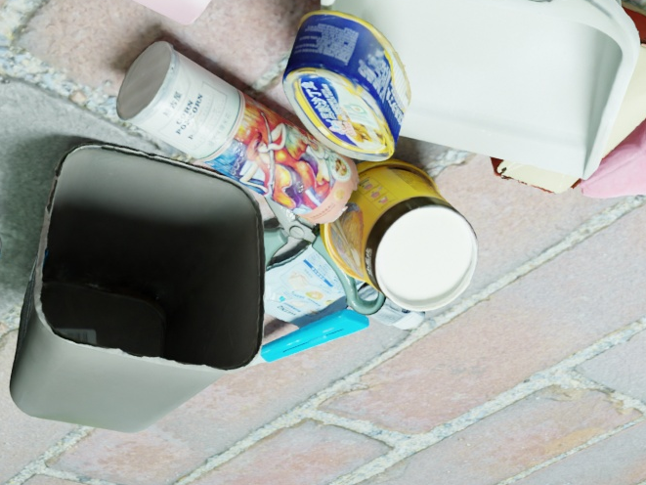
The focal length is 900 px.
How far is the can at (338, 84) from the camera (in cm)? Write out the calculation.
Opposite edges: (347, 14), (347, 156)
Physical size parallel to the image plane ~ 10.3 cm
Size in pixels = 156 - 14 = 142 px
Distance from the camera = focal length * physical size / size in pixels = 900 * 10.3 / 142 = 65.3 cm
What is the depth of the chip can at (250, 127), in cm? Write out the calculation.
Opposite edges: (127, 71), (345, 210)
Physical size parallel to the image plane ~ 21.7 cm
Size in pixels = sqrt((345 - 127)**2 + (210 - 71)**2) = 259 px
Distance from the camera = focal length * physical size / size in pixels = 900 * 21.7 / 259 = 75.4 cm
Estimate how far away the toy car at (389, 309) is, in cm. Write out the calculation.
Opposite edges: (357, 286), (423, 321)
Physical size parallel to the image plane ~ 8.1 cm
Size in pixels = sqrt((423 - 357)**2 + (321 - 286)**2) = 75 px
Distance from the camera = focal length * physical size / size in pixels = 900 * 8.1 / 75 = 97.2 cm
